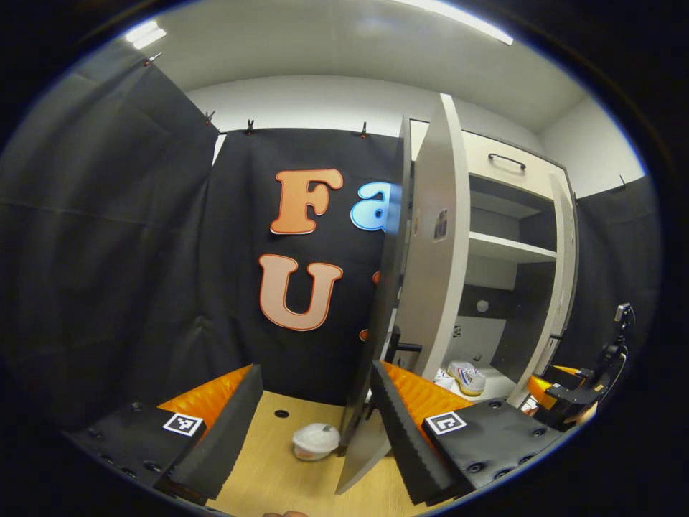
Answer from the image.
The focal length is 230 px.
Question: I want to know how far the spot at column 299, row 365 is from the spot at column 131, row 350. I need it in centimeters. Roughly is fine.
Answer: 68 cm

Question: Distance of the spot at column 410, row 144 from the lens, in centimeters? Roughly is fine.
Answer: 48 cm

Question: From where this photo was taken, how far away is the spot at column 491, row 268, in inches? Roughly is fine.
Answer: 28 in

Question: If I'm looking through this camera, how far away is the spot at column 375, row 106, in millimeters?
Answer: 1064 mm

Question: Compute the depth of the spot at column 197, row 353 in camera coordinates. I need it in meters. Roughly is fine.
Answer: 0.76 m

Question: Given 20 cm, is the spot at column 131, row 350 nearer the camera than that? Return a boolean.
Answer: false

